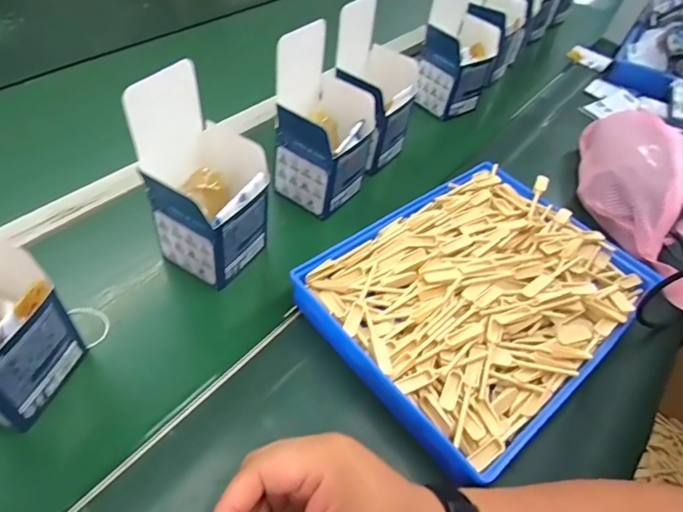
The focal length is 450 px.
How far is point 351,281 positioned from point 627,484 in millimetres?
261

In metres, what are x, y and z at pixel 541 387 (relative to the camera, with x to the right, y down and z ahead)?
(0.169, 0.112, 0.396)

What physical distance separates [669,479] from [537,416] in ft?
2.21

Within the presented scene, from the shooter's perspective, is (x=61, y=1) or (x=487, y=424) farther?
(x=61, y=1)

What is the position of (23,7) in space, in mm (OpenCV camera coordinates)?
(-824, -642, 1130)

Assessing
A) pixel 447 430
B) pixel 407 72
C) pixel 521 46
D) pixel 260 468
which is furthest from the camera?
pixel 521 46

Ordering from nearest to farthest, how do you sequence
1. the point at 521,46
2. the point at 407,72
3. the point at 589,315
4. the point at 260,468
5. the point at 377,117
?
the point at 260,468, the point at 589,315, the point at 377,117, the point at 407,72, the point at 521,46

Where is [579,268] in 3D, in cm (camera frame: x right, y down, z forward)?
(23.9, 1.3, 47.2)

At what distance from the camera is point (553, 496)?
31.1 cm

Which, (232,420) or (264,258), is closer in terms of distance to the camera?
(232,420)

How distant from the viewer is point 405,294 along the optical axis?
1.465 ft

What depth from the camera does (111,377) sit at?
1.319 feet

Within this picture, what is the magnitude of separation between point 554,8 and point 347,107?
70.5cm

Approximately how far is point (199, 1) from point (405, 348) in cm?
127.7

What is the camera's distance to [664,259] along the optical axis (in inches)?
21.57

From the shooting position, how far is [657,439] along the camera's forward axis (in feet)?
2.87

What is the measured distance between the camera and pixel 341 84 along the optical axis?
512mm

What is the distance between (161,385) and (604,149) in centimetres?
61.9

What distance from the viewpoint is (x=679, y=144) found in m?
0.60

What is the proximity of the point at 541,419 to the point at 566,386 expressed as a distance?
0.136 feet

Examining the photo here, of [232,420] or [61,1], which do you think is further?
[61,1]

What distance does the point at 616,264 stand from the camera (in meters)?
0.51

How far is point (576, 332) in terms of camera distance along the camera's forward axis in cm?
43.7
